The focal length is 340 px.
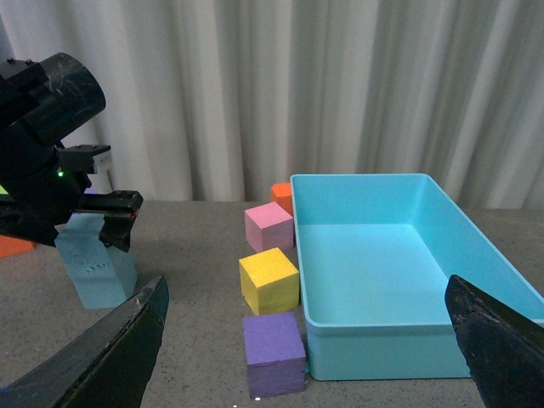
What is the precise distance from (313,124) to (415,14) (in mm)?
256

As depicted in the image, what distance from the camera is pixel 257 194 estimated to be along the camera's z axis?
77.2cm

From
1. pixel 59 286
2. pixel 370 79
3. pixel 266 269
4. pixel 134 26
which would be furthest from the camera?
pixel 370 79

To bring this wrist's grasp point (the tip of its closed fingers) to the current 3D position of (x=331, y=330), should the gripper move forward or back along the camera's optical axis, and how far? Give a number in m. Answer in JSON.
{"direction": "forward", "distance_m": 0.214}

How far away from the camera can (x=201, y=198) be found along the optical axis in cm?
75.6

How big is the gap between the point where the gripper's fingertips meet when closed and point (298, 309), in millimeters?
376

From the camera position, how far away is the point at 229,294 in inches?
18.95

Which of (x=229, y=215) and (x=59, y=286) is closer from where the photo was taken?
(x=59, y=286)

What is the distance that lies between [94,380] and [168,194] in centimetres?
67.6

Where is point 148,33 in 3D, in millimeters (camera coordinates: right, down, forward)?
(-205, -288, 553)

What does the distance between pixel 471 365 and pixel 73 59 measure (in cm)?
35.4

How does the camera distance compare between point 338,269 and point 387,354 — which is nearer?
point 387,354

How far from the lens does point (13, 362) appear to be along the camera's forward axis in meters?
0.39

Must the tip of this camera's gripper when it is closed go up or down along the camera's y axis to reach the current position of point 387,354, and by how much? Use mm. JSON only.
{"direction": "down", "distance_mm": 124}

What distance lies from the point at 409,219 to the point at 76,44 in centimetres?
67.2

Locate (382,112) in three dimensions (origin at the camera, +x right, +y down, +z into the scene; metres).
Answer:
(0.217, -0.189, 0.669)

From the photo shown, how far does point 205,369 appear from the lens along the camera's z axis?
382mm

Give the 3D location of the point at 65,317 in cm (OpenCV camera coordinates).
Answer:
(-27.7, 14.6, 44.8)

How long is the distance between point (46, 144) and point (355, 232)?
1.583 feet

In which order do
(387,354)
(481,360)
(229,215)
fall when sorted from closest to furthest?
(481,360)
(387,354)
(229,215)

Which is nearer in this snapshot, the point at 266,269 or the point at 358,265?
the point at 266,269

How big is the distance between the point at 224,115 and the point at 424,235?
1.376 feet

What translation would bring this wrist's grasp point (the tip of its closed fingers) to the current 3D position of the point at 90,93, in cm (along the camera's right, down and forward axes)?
(-17.1, -12.5, 20.0)

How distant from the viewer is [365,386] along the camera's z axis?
1.190ft

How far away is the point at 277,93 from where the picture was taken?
2.081 ft

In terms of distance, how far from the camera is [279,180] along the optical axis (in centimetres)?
72.8

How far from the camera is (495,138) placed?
668mm
